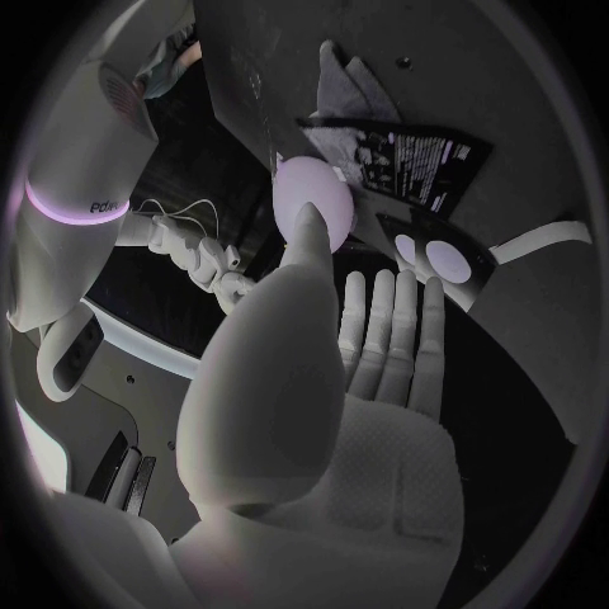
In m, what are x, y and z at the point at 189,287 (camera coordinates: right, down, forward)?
(-0.968, -0.123, 1.224)

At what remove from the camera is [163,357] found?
1.241 meters

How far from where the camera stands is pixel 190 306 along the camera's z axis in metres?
1.290

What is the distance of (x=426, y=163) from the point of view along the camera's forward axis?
12.7cm

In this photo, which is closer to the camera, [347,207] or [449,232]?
[449,232]

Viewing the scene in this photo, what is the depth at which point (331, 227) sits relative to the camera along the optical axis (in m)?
0.293

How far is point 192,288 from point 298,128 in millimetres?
1361

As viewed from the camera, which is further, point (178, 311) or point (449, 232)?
point (178, 311)

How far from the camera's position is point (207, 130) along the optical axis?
30.60 inches

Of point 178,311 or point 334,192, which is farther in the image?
point 178,311

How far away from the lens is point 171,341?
1.358 metres

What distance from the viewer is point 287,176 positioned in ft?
0.877

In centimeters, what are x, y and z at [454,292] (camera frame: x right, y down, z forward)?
(26.8, -2.0, 24.3)

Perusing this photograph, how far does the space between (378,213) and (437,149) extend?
19.6cm

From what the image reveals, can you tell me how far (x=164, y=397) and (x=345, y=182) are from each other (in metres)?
1.680

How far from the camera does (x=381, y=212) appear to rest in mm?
292

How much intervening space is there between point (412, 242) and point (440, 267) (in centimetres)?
6.2

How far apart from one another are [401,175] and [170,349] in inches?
74.79

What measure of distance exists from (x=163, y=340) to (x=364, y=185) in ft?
6.227

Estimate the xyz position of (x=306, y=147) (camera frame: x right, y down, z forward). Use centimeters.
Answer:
(-0.1, -25.8, 29.5)

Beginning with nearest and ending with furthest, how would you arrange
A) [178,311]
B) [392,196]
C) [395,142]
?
[395,142] → [392,196] → [178,311]

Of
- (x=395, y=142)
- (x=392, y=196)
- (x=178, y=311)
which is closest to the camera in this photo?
(x=395, y=142)

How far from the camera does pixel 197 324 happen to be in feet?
4.499
